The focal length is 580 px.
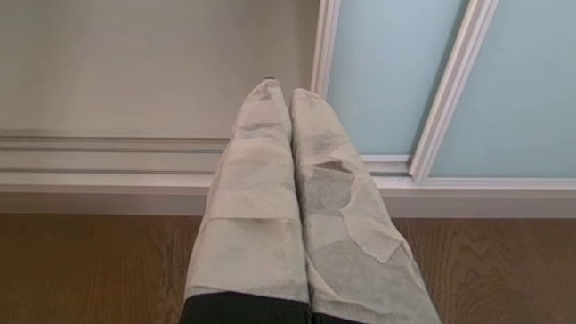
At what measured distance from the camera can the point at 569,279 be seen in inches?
33.96

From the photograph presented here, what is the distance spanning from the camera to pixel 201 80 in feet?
3.03

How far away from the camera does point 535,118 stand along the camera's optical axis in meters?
0.74

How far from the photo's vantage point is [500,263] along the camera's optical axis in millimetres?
862

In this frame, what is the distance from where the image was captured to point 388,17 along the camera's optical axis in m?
0.65

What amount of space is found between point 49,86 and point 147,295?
1.266 ft

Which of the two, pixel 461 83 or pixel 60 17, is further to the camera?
pixel 60 17

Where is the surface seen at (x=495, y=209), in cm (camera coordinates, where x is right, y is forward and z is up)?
(30.5, 88.8, -6.9)

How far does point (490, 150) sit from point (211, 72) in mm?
439

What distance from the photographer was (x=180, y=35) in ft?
3.21

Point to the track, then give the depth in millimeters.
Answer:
(33, 155), 833 millimeters

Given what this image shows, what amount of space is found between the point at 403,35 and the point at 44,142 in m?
0.55

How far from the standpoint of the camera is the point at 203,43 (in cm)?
97.0

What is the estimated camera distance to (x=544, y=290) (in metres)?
0.85

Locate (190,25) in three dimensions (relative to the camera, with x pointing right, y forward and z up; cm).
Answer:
(-17.4, 99.2, 24.2)

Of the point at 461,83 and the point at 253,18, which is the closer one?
the point at 461,83

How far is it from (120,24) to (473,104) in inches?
24.16
